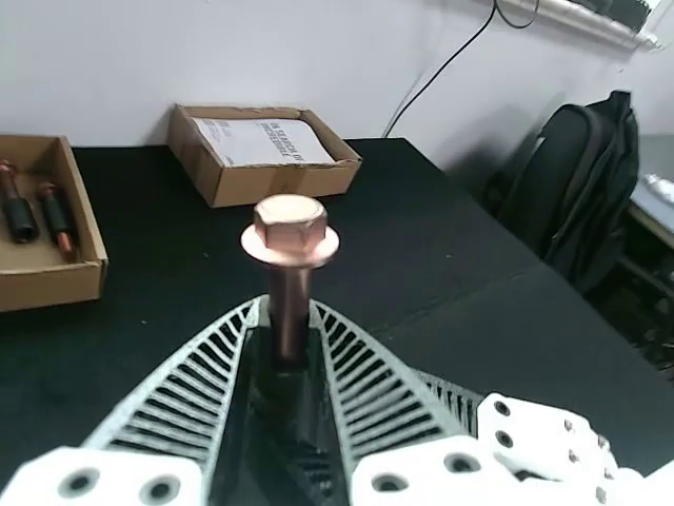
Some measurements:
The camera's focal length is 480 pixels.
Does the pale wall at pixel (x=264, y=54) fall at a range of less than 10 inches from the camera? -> No.
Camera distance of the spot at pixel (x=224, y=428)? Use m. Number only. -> 0.088
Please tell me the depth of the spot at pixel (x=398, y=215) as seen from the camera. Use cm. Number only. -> 56.0
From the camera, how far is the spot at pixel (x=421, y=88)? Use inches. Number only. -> 30.1
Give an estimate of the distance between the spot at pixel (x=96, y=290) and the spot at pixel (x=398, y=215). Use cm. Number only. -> 34.0
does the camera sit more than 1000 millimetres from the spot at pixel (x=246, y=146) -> No.
